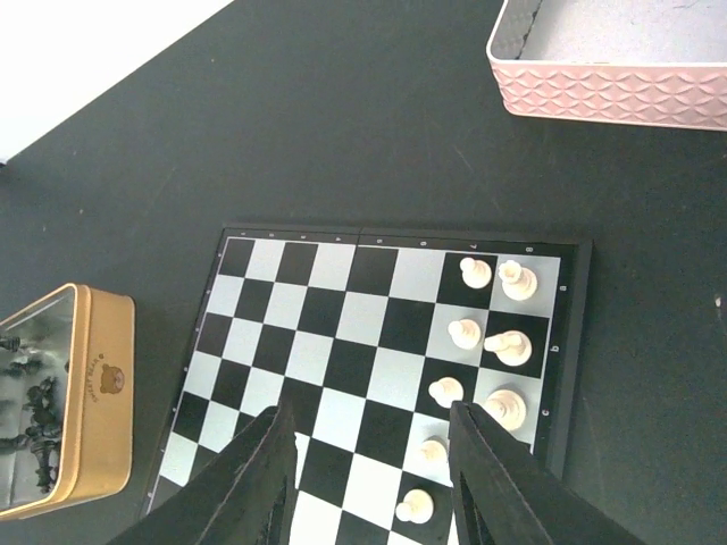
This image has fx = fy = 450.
Is the surface at [386, 518] further away from the camera than the surface at [206, 234]?
No
Order the surface at [255, 160] and the surface at [360, 491] by distance to the camera: which is closest?
The surface at [360, 491]
Please identify which of the surface at [348, 252] and the surface at [92, 102] is nearest the camera.
The surface at [348, 252]
What's the z-distance of the surface at [701, 261] from the camera? Roughly is fine.
8 in
Distance between the surface at [92, 102] and the surface at [701, 261] please
Roughly is fine.
29 in
What distance is there between the surface at [348, 252] and the surface at [360, 491]? Roughly is fine.
6 in
Taking depth into account, what's the distance between the surface at [255, 160] and the surface at [206, 234]? Roughly is fine.
3 in
